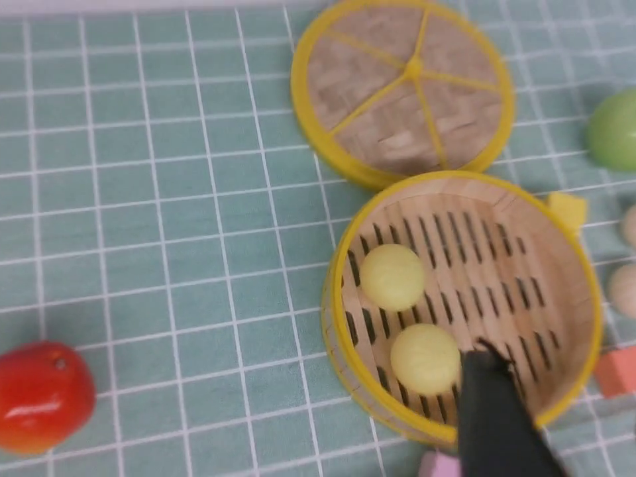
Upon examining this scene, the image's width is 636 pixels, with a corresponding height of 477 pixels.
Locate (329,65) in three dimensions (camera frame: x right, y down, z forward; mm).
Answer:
(11, -167, 578)

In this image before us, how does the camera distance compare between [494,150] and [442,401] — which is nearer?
[442,401]

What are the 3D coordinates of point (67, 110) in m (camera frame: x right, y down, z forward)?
(-0.224, -0.115, 0.553)

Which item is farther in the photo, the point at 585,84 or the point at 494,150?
the point at 585,84

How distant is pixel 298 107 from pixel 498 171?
0.21 meters

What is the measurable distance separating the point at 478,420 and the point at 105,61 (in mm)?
569

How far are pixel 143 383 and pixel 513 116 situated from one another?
0.42 m

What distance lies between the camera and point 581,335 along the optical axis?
18.81 inches

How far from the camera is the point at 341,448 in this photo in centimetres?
47.6

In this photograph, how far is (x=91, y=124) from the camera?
1.806ft

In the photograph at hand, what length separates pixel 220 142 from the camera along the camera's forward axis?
56.0 cm

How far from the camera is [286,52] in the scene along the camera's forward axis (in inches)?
23.90

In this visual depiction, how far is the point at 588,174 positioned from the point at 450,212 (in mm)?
185

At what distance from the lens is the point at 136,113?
561 millimetres

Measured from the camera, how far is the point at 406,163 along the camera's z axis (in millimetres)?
553

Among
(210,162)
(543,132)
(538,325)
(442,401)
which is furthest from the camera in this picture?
(543,132)

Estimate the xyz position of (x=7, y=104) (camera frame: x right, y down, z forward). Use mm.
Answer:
(-275, -119, 548)

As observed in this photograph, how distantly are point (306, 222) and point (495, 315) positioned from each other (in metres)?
0.18

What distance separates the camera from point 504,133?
57.8 cm

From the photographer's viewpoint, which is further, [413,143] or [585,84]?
[585,84]

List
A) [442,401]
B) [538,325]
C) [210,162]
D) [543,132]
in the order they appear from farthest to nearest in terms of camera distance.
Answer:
[543,132], [210,162], [538,325], [442,401]

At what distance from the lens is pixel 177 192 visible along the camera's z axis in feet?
1.76

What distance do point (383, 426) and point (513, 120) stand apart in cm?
34.5
